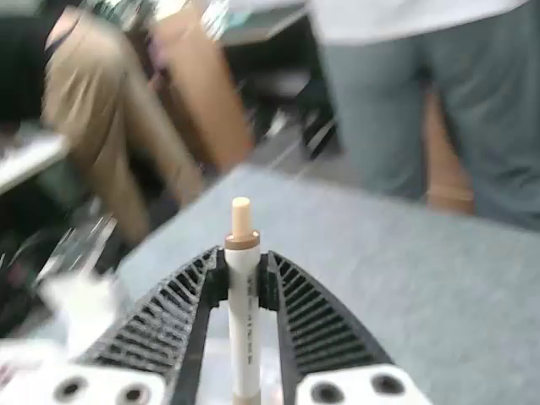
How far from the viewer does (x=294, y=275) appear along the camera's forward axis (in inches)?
4.76

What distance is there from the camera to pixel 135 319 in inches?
3.77

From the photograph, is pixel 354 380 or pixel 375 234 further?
pixel 375 234

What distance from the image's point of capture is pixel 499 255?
49.3 cm

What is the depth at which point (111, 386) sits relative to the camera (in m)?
0.071

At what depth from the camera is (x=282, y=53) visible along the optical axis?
2012 mm

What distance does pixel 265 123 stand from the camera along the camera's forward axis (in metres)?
2.283

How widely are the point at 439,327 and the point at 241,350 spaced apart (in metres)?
0.374

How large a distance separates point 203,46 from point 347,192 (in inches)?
53.29

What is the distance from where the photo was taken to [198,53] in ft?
5.735

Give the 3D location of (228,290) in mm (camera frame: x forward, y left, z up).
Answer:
(135, 14, -31)

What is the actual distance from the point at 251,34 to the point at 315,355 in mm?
1839

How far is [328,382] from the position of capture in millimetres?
74

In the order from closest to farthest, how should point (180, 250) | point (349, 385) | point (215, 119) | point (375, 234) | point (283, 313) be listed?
point (349, 385)
point (283, 313)
point (375, 234)
point (180, 250)
point (215, 119)

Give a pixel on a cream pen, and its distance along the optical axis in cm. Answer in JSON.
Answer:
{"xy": [242, 296], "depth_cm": 13.5}

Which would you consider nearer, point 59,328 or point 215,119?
point 59,328

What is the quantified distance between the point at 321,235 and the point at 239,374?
1.577 ft

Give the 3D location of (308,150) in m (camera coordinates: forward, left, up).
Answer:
(1.984, -0.199, 0.269)
